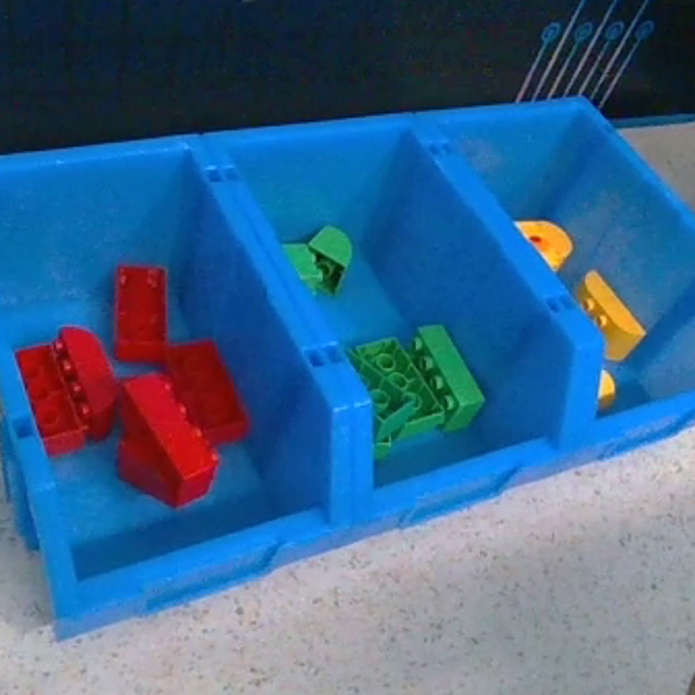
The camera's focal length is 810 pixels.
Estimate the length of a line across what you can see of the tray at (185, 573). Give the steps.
Real size ≈ 24.9 cm
Opposite edges: (308, 125), (426, 518)
Apparent size = sqrt((426 - 308)^2 + (518 - 125)^2) = 410 px
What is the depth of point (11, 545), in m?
0.427
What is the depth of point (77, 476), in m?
0.453
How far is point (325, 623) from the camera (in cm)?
43.7
